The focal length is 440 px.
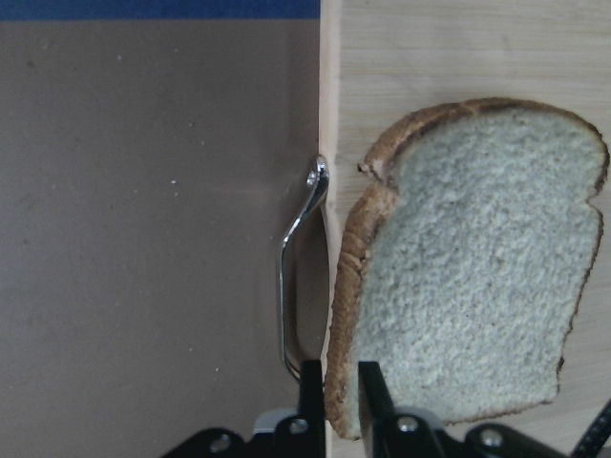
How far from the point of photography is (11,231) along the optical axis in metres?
0.148

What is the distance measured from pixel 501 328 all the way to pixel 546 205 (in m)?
0.052

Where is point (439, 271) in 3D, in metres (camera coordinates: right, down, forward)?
(0.047, 0.017, 0.161)

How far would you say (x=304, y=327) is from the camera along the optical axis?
0.189 m

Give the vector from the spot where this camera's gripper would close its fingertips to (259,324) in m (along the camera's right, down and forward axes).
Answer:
(-0.032, -0.019, 0.024)

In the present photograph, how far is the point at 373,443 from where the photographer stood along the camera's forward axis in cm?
11.5

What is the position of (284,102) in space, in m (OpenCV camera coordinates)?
(-0.010, -0.044, 0.156)

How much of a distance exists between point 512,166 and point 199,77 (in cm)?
11.1

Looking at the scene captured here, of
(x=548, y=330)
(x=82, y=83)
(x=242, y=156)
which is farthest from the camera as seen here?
(x=548, y=330)

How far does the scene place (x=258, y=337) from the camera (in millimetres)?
186

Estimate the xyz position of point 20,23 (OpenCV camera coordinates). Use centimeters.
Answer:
(-8.6, -6.0, 12.9)

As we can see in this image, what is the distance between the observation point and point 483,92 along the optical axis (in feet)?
0.517

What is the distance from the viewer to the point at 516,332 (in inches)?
7.13

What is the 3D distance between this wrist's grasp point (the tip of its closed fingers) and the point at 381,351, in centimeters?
2.1

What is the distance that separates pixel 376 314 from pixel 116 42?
124mm

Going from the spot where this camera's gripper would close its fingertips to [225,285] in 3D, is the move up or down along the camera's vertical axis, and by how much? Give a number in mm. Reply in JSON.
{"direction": "up", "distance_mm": 36}

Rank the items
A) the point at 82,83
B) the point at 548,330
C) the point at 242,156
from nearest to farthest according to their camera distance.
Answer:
1. the point at 82,83
2. the point at 242,156
3. the point at 548,330

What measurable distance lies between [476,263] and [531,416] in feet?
0.387

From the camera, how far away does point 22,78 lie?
134 mm

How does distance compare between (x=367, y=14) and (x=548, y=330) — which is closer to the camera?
(x=367, y=14)

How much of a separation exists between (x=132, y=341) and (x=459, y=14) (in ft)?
0.552

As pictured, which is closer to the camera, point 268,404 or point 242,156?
point 242,156

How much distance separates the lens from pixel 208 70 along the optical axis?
14.6cm

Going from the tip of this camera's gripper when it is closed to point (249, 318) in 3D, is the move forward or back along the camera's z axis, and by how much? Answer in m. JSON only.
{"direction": "forward", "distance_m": 0.022}

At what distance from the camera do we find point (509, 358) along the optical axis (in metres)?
0.185

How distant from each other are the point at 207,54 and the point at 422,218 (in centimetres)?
9.0

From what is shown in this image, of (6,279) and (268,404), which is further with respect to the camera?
(268,404)
